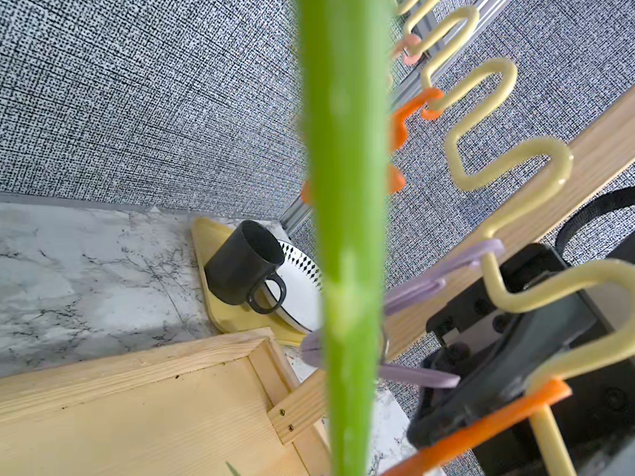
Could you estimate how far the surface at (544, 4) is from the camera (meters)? About 0.715 m
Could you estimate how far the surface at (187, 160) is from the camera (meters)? About 0.611 m
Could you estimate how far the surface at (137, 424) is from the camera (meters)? About 0.364 m
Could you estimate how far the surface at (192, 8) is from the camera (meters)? About 0.457 m
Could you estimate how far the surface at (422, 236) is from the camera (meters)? About 0.807 m
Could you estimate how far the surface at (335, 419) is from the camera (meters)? About 0.062 m
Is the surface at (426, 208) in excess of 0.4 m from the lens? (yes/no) Yes
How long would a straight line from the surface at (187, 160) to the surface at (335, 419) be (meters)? About 0.599 m
